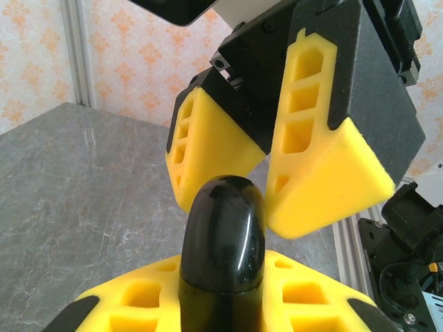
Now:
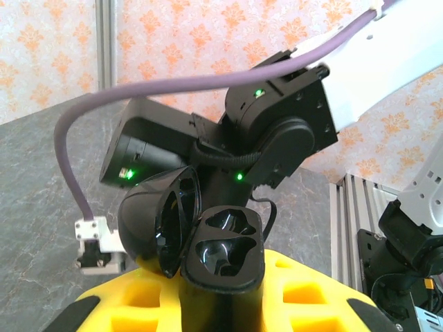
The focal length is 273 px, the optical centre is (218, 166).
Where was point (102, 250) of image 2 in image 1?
hidden
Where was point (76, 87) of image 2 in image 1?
[51, 98]
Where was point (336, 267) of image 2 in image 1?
[341, 261]
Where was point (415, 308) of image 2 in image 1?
[423, 293]
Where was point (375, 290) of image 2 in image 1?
[383, 281]
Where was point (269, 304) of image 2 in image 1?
on the gripper
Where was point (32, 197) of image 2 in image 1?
[19, 227]
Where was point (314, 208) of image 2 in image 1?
hidden
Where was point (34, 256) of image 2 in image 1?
[30, 294]
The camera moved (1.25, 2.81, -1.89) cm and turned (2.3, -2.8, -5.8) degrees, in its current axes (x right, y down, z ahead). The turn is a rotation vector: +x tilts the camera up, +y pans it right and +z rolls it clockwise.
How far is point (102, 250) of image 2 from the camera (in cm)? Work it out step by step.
In image 1: hidden, so can't triangulate
Depth: about 22.6 cm
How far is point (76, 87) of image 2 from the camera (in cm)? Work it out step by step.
In image 1: (51, 98)
Lens distortion: small
With the camera's turn undone = (51, 98) rotated by (-2.3, 2.8, 5.8) degrees = (77, 96)
Shift in y = 96 - 87 = 9 px, too small to triangulate
Depth: about 73.4 cm
